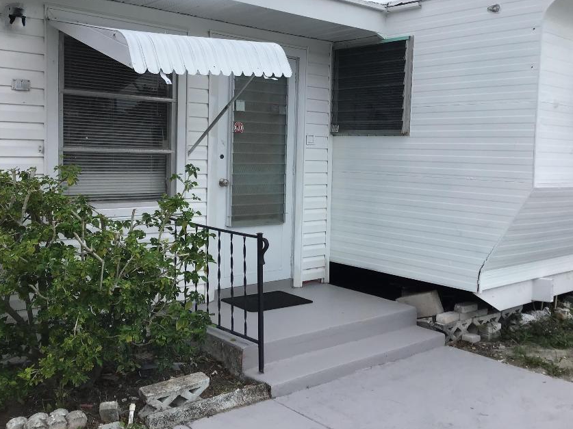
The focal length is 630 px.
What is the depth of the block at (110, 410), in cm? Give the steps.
Edge pixels: (109, 401), (109, 423)
Physical span: about 12.1 cm
Span in the image = 423 - 401 = 22 px
Distance from the camera = focal length * physical span / span in the image = 630 * 12.1 / 22 = 346.5 cm
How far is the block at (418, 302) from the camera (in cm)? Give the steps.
Edge pixels: (396, 301), (438, 294)
Physical span: about 36.3 cm
Span in the image = sqrt((438 - 396)^2 + (301 - 294)^2) = 43 px
Distance from the camera = focal length * physical span / span in the image = 630 * 36.3 / 43 = 531.8 cm
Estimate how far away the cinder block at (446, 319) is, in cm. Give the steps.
Edge pixels: (435, 320), (460, 316)
Physical span: about 20.6 cm
Span in the image = sqrt((460 - 435)^2 + (320 - 316)^2) = 25 px
Distance from the camera = focal length * physical span / span in the image = 630 * 20.6 / 25 = 519.1 cm
